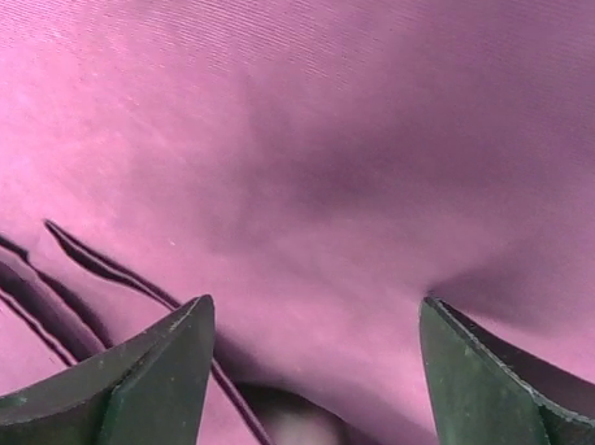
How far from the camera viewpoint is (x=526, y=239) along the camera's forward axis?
0.13m

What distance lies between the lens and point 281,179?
139mm

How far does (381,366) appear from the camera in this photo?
18.8 centimetres

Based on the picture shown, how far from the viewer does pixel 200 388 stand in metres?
0.13

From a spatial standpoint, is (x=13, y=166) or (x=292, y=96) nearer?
(x=292, y=96)

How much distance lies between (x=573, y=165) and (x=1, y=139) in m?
0.16

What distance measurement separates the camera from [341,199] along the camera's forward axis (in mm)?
138

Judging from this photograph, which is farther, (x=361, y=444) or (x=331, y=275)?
(x=361, y=444)

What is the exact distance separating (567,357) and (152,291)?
14.7cm

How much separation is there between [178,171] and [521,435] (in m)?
0.11

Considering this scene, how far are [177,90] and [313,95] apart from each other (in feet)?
0.12

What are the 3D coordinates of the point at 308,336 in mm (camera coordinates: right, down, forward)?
(4, 43, 190)

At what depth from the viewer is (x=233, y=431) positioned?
0.19 metres

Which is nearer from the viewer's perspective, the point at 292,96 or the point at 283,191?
the point at 292,96

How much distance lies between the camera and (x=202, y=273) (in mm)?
183

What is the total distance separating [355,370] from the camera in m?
0.20

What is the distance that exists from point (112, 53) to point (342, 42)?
0.06m

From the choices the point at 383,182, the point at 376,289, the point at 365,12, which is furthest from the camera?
the point at 376,289

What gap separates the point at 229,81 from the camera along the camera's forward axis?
12.2cm

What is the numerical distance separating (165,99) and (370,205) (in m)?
0.06

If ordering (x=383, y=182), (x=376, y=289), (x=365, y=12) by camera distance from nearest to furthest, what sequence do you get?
(x=365, y=12)
(x=383, y=182)
(x=376, y=289)

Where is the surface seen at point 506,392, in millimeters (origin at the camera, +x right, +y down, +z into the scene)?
(34, 28, 81)

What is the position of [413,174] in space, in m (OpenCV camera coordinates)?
(0.029, -0.012, 0.125)
